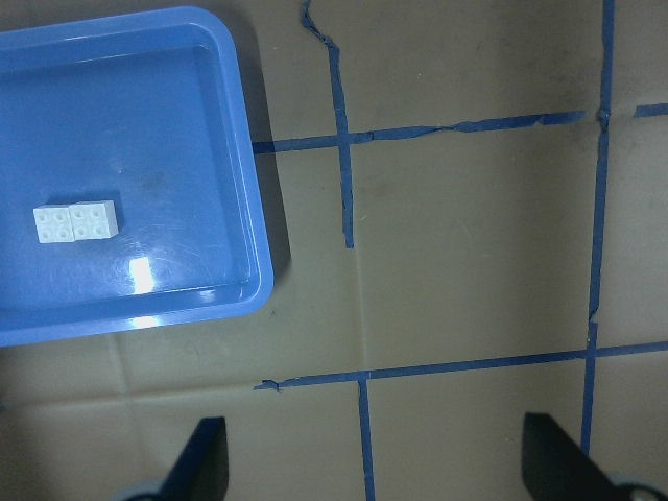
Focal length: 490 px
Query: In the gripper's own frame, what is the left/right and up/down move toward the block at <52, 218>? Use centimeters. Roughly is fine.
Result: The gripper should go 27 centimeters left and 6 centimeters up.
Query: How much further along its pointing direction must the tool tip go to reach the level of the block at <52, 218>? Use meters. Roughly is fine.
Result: 0.28 meters forward.
